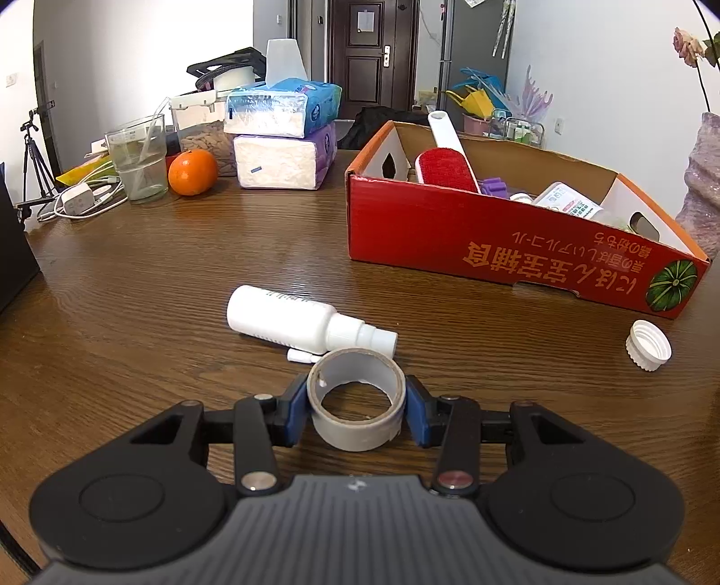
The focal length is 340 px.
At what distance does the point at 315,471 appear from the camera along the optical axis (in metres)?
0.137

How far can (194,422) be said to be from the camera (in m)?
0.081

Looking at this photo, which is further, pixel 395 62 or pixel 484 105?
pixel 395 62

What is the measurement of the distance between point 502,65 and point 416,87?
1.868m

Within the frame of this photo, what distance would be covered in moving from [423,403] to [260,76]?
0.463m

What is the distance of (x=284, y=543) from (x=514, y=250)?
0.227 meters

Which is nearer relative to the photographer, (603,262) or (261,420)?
(261,420)

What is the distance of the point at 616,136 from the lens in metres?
0.888

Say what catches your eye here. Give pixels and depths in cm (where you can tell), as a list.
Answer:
- small bottle (566, 203): 24.4 cm
- grey tape roll (355, 397): 16.7 cm
- wooden table (180, 279): 24.1 cm
- red cardboard box (495, 243): 22.0 cm
- red lint brush (445, 168): 29.1 cm
- white cap (647, 344)

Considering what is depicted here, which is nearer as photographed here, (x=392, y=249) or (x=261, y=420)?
(x=261, y=420)

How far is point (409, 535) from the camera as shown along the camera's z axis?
0.045m

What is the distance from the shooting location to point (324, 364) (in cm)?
14.6

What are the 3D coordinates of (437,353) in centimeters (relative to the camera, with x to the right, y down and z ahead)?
(4.6, 3.1, 19.2)

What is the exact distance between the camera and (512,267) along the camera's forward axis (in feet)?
0.754

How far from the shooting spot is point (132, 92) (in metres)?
2.083

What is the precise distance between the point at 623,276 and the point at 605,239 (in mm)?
44

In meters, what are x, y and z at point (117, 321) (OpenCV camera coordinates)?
(-0.177, 0.016, 0.201)

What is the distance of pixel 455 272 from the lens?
245 mm
